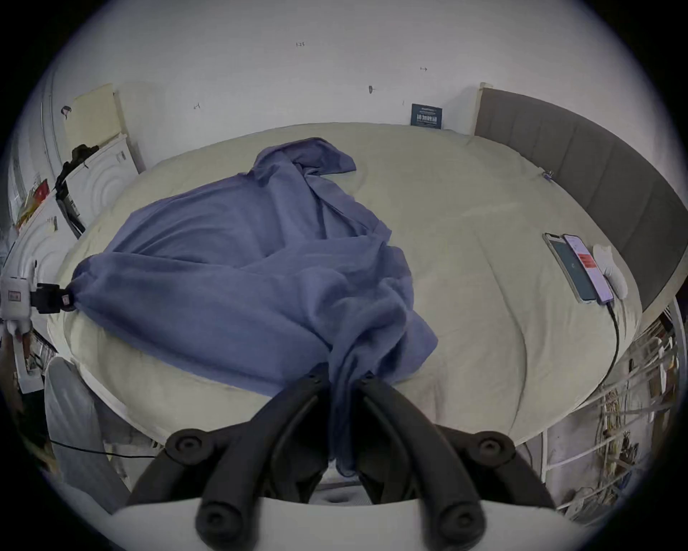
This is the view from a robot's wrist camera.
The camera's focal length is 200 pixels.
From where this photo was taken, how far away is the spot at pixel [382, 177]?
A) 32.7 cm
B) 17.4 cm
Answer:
A
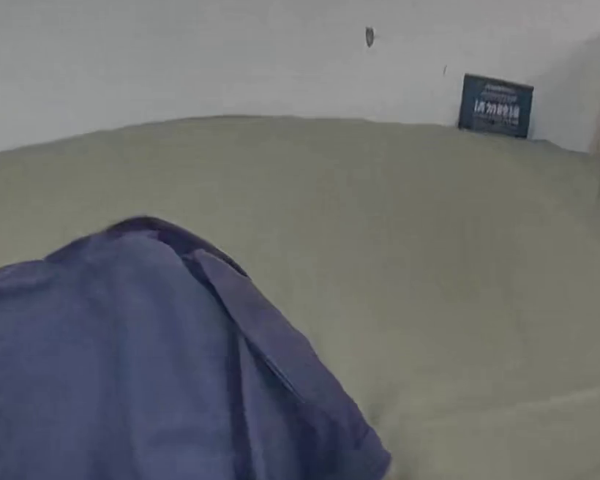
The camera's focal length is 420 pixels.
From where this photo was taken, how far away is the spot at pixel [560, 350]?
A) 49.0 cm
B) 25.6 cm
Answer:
B
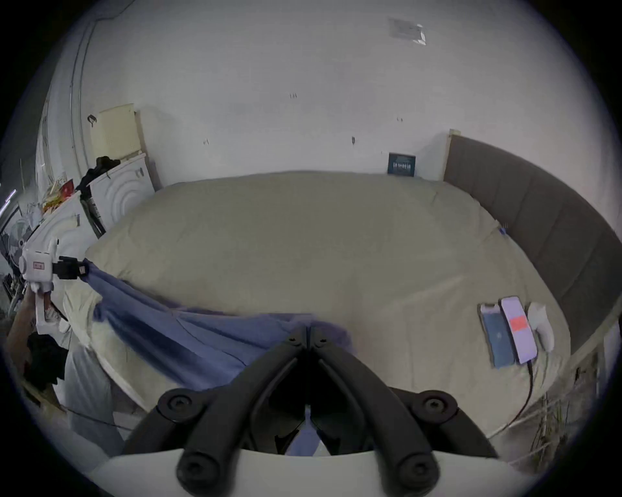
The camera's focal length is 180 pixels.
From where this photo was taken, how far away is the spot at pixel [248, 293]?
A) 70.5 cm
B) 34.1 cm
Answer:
B
